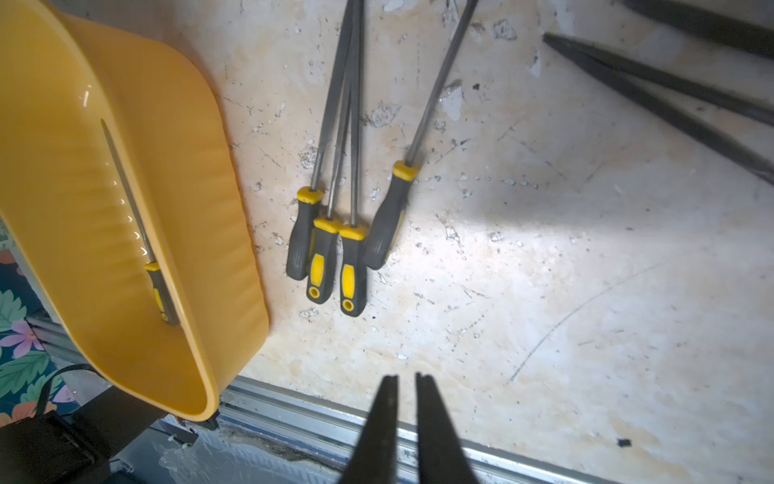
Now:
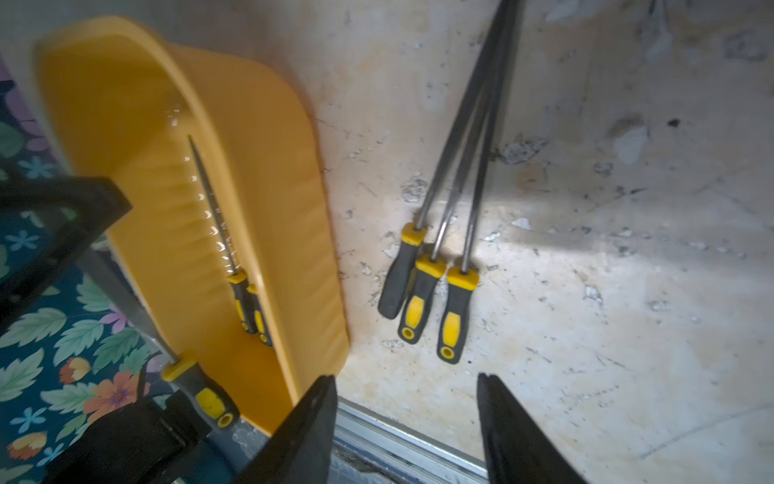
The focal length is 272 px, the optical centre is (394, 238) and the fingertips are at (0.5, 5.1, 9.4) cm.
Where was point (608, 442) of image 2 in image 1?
[486, 371]
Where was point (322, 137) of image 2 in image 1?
[228, 114]
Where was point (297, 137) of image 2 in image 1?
[199, 108]
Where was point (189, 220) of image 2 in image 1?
[101, 206]
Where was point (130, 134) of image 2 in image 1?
[33, 112]
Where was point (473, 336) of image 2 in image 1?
[373, 290]
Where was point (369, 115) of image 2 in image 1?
[266, 91]
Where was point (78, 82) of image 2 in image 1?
out of view
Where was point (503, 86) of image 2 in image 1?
[363, 62]
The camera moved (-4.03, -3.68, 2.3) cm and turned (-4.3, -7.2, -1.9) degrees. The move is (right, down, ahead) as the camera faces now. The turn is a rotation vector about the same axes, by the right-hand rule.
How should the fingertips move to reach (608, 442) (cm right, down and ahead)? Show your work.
Match in image 1: (486, 371)
Lens distortion: small
Without the rotation = (486, 371) rotated by (4.3, 7.2, 1.9) degrees = (518, 356)
Shift in x = 518 − 608 = -90 px
Pixels from centre = 518 − 394 = 124 px
Depth = (focal length × move right − pixels from centre × move ahead) ÷ shift = (272 × (-4.03) − 124 × 2.3) ÷ (-90) = (-1096.16 − 285.2) ÷ (-90) = -1381.36 ÷ (-90) = 15.3 cm
Right of the camera ≈ 12.1 cm
Down from the camera ≈ 10.8 cm
Offset = (right, down, depth) − fingertips = (12.1, 10.8, 15.3) − (0.5, 5.1, 9.4) = (11.6, 5.7, 5.9) cm
Between the fingers? no
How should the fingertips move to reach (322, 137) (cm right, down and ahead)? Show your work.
Match in image 1: (228, 114)
Lens distortion: small
Without the rotation = (228, 114) rotated by (4.3, 7.2, 1.9) degrees = (271, 93)
Shift in x = 271 − 322 = -51 px
Pixels from centre = 271 − 394 = -123 px
Depth = (focal length × move right − pixels from centre × move ahead) ÷ shift = (272 × (-4.03) − (-123) × 2.3) ÷ (-51) = (-1096.16 − (-282.9)) ÷ (-51) = -813.26 ÷ (-51) = 15.9 cm
Right of the camera ≈ -4.3 cm
Down from the camera ≈ -5.5 cm
Offset = (right, down, depth) − fingertips = (-4.3, -5.5, 15.9) − (0.5, 5.1, 9.4) = (-4.8, -10.6, 6.5) cm
Between the fingers? no
